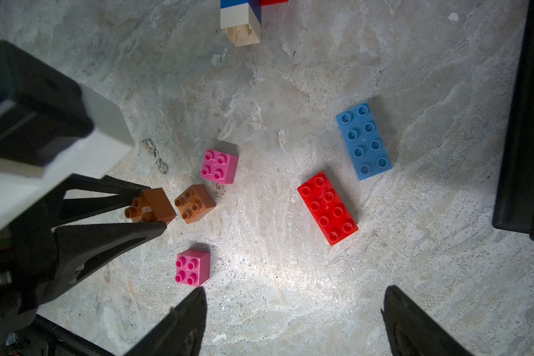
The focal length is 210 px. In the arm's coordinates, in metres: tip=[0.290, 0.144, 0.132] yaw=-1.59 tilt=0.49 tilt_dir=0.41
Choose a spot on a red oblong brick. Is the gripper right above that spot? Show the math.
Red oblong brick: at (326, 208)
Spot straight below the gripper: (319, 228)
Gap right in the picture ≈ 0.009 m
Gap up in the picture ≈ 0.023 m
Picture right, in the arm's axes = (cos(yaw), sin(yaw)) = (cos(-1.59), sin(-1.59)) = (-0.019, -1.000)
Picture up, in the arm's axes = (-sin(yaw), cos(yaw)) = (1.000, -0.019)
Move = gap right × picture right + gap up × picture up = 0.009 × (-0.019, -1.000) + 0.023 × (1.000, -0.019) = (0.023, -0.009) m
Goal = tip + move = (0.290, 0.144) + (0.023, -0.009) = (0.313, 0.135) m
Distance to move = √(0.023² + (-0.009)²) = 0.025 m
Lined up (within 0.02 m)? 0.025 ≥ 0.02, so no
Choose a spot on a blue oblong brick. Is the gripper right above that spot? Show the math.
Blue oblong brick: at (364, 140)
Spot straight below the gripper: (319, 228)
Gap right in the picture ≈ 0.042 m
Gap up in the picture ≈ 0.084 m
Picture right, in the arm's axes = (cos(yaw), sin(yaw)) = (cos(-1.59), sin(-1.59)) = (-0.019, -1.000)
Picture up, in the arm's axes = (-sin(yaw), cos(yaw)) = (1.000, -0.019)
Move = gap right × picture right + gap up × picture up = 0.042 × (-0.019, -1.000) + 0.084 × (1.000, -0.019) = (0.083, -0.044) m
Goal = tip + move = (0.290, 0.144) + (0.083, -0.044) = (0.373, 0.100) m
Distance to move = √(0.083² + (-0.044)²) = 0.094 m
Lined up (within 0.02 m)? 0.094 ≥ 0.02, so no
